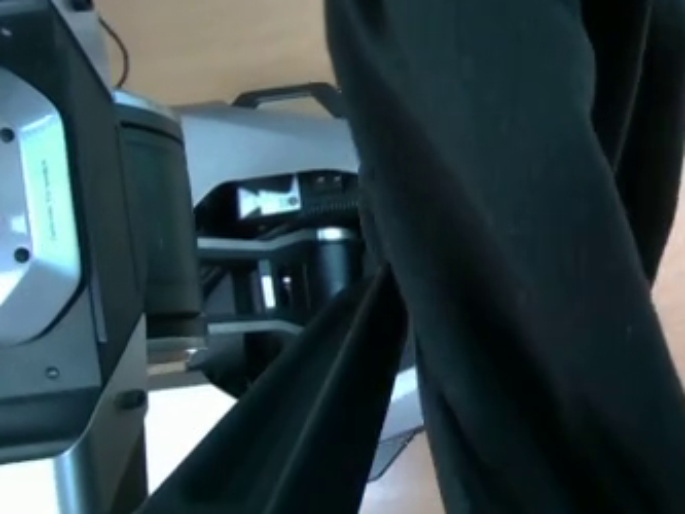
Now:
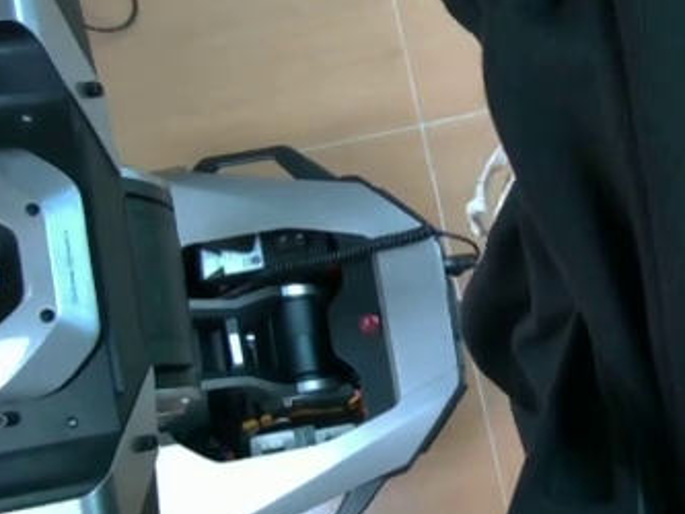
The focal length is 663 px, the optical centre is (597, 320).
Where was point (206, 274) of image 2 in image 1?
[243, 213]
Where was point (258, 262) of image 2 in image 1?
[294, 203]
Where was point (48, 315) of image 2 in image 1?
[23, 255]
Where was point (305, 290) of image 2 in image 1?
[341, 235]
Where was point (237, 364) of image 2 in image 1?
[270, 308]
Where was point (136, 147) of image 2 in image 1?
[175, 78]
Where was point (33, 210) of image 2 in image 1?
[8, 136]
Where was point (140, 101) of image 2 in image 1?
[187, 31]
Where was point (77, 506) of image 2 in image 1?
[50, 467]
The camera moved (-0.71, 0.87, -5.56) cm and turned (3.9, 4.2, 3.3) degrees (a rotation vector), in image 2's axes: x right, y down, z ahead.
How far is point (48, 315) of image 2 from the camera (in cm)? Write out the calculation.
Match in image 1: (23, 255)
Lens distortion: too large to triangulate
Estimated depth ≈ 36.1 cm
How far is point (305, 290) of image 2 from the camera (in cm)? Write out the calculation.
Match in image 1: (341, 235)
Lens distortion: small
With the camera's turn undone = (341, 235) rotated by (-3.9, -4.2, -3.3) degrees = (282, 295)
Parallax in x = 282 − 305 = -23 px
Pixels from centre = 282 − 597 = -315 px
Depth = (focal length × move right − pixels from centre × move ahead) ÷ parallax = (663 × (-0.71) − (-315) × (-5.56)) ÷ (-23) = (-470.73 − 1751.4) ÷ (-23) = -2222.13 ÷ (-23) = 96.6 cm
